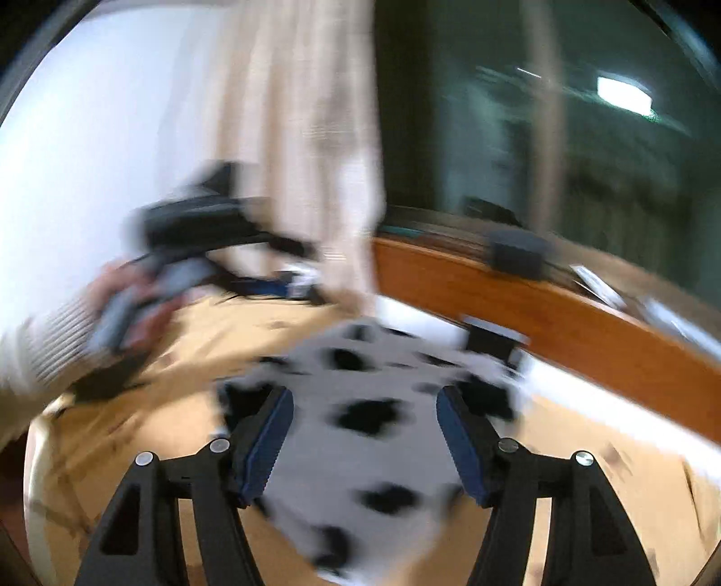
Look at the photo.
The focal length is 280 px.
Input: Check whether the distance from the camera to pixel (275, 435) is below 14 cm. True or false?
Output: True
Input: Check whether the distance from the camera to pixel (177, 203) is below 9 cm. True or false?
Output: False
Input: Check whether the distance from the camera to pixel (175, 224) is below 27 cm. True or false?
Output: True
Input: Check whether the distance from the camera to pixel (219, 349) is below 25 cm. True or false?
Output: False
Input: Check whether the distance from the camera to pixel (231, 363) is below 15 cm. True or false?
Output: False
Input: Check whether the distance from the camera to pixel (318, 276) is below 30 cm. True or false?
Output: False
